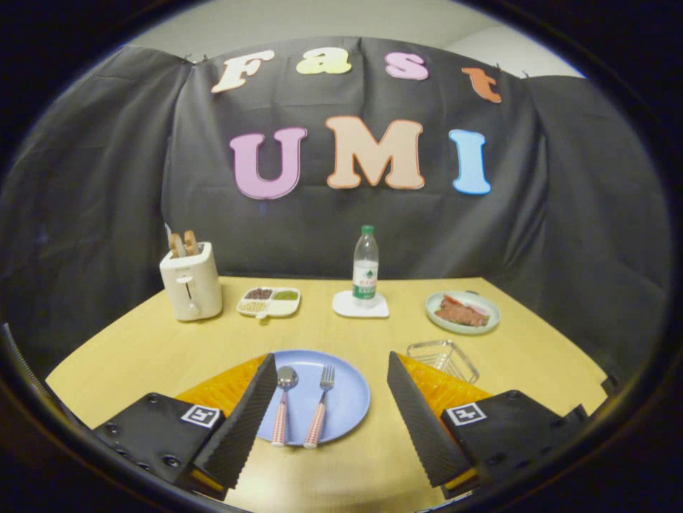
From the viewpoint of this photo, pixel (457, 138) is 687mm away.
With pixel (460, 308) set to zero depth, pixel (245, 258) sits at 368mm.
Relative to the camera, pixel (276, 407) sits at a depth of 256mm.
The camera sees pixel (199, 400) at a depth of 69mm.
Between pixel (192, 327) and pixel (342, 436), the one more in the foreground is pixel (342, 436).
